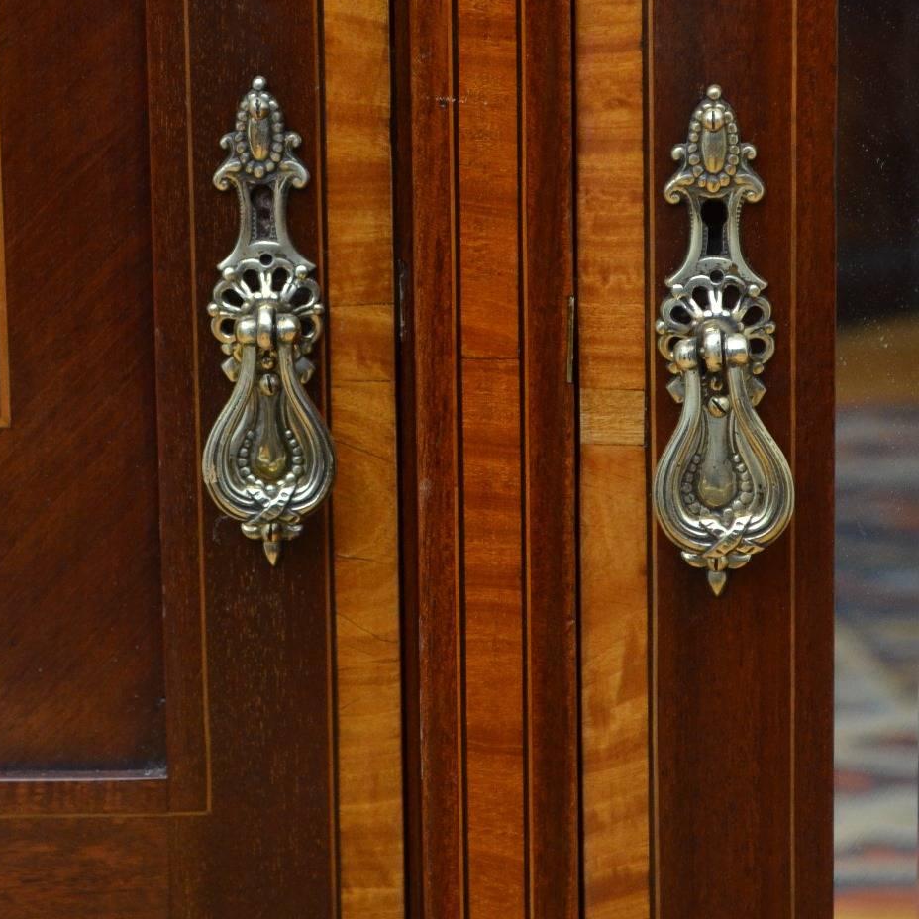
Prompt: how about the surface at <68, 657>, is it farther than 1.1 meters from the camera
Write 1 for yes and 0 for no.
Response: 0

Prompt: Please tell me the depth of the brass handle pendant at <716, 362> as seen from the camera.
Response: 0.661 meters

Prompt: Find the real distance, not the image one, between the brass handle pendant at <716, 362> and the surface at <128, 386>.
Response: 0.151 meters

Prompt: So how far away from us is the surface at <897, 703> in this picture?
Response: 0.672 meters

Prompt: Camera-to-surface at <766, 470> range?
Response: 0.665 meters

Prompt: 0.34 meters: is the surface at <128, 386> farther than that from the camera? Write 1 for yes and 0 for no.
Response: 1

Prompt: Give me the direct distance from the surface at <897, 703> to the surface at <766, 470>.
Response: 0.068 meters

